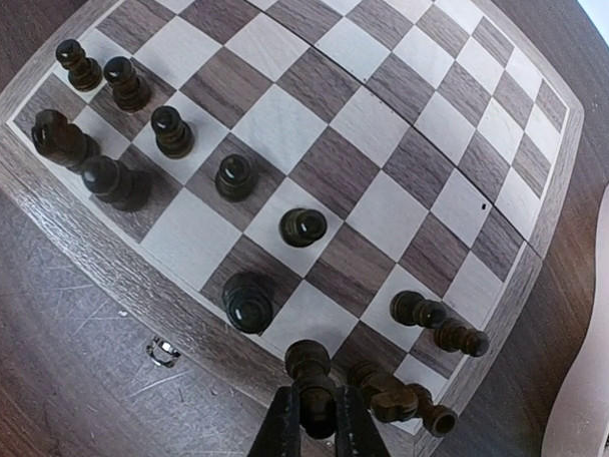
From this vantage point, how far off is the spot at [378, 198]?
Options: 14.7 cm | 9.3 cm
14.7 cm
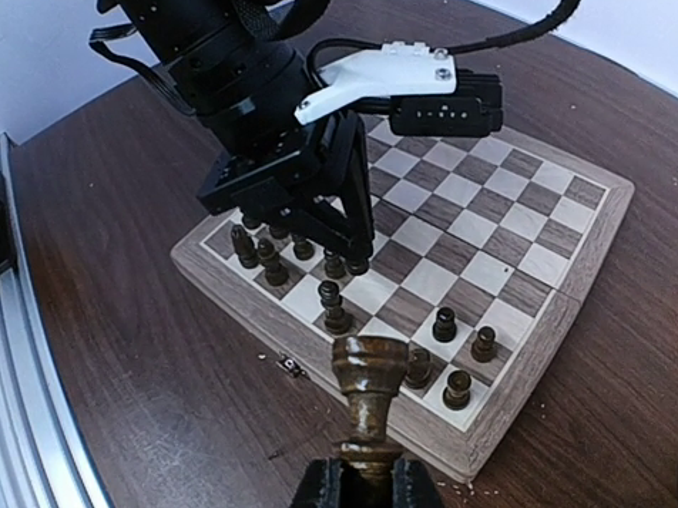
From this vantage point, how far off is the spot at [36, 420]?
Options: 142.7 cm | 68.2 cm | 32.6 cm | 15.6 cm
32.6 cm
